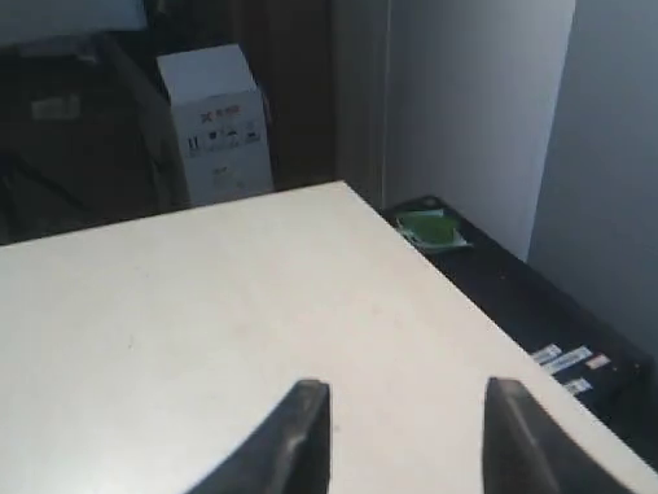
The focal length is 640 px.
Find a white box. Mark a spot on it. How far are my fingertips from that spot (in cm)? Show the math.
Where the fingertips would meet: at (410, 422), depth ≈ 12.0 cm
White box: at (216, 108), depth ≈ 146.3 cm
Ahead = object depth − fingertip depth = 146.3 − 12.0 = 134.3 cm
Right of the fingertips ≈ -44.6 cm
Down from the fingertips ≈ -36.2 cm
Distance = √(ahead² + right² + down²) = √(134.3² + (-44.6)² + (-36.2)²) = 146.1 cm
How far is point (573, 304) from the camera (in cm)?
97.2
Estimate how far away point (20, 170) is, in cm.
140.9
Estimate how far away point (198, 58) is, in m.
1.44
